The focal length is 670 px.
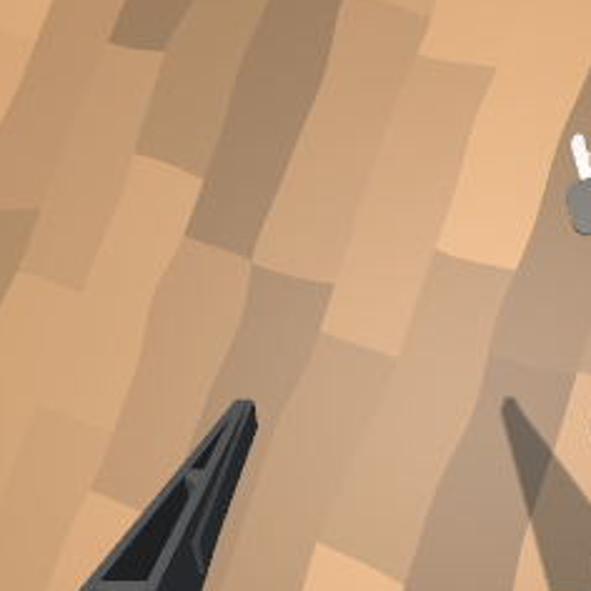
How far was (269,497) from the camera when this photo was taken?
1.028 feet

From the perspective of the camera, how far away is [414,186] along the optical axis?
31.1cm

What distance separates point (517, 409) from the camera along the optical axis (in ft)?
0.896

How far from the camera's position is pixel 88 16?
1.334 ft

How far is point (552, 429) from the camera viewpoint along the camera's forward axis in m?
0.265

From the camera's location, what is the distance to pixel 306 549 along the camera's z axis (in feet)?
0.989

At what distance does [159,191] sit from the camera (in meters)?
0.368

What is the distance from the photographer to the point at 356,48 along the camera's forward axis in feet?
1.105
